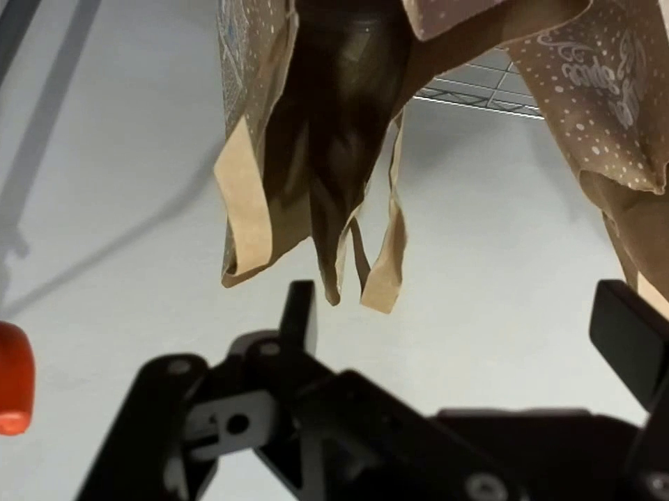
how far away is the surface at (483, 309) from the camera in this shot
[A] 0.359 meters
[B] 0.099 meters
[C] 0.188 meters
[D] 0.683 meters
[D] 0.683 meters
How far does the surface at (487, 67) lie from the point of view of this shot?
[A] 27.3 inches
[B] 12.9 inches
[A] 27.3 inches
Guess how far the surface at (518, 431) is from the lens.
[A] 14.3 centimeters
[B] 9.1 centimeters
[B] 9.1 centimeters
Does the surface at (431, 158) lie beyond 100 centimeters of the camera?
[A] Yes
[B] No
[B] No
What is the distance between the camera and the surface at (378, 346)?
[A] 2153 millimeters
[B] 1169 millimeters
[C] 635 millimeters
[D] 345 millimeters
[C] 635 millimeters
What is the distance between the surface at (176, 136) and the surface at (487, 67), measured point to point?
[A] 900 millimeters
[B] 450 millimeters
[B] 450 millimeters
